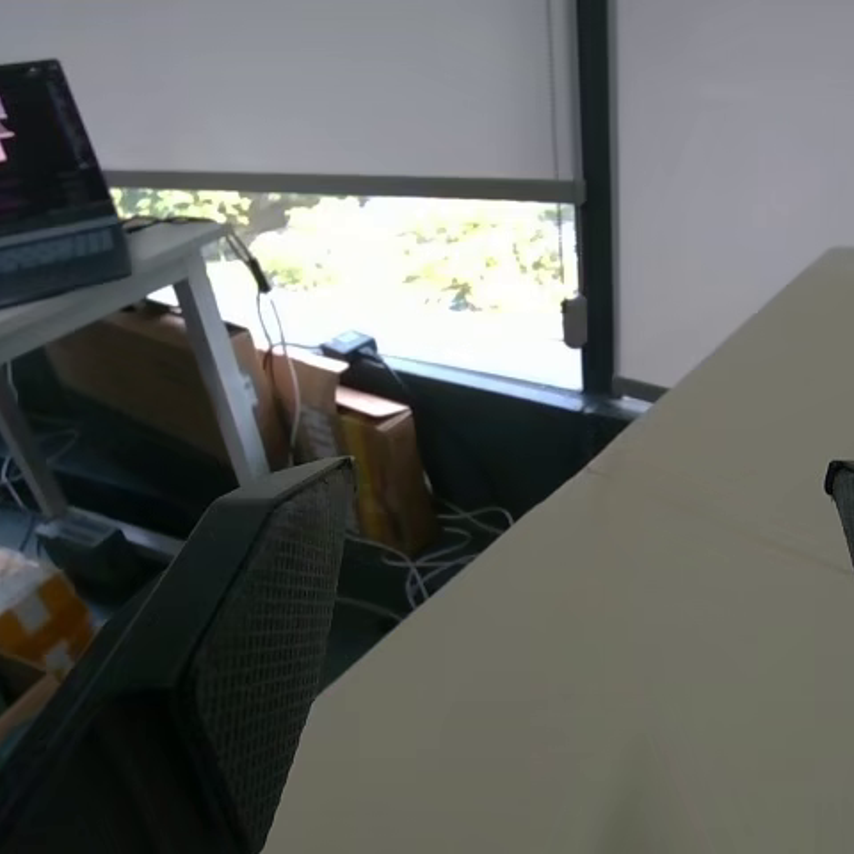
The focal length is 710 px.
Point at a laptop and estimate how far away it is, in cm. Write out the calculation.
Pixel: (24, 169)
Opposite edges: (1, 65), (47, 295)
Size in the image = √((47 − 1)² + (295 − 65)²) = 235 px
Real size ≈ 26.6 cm
Depth = focal length × real size ÷ size in the image = 710 × 26.6 ÷ 235 = 80.4 cm
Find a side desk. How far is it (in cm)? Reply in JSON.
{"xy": [159, 267], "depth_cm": 92.2}
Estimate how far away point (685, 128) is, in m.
0.861
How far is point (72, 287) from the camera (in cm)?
87.5
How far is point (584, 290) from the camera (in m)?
1.043
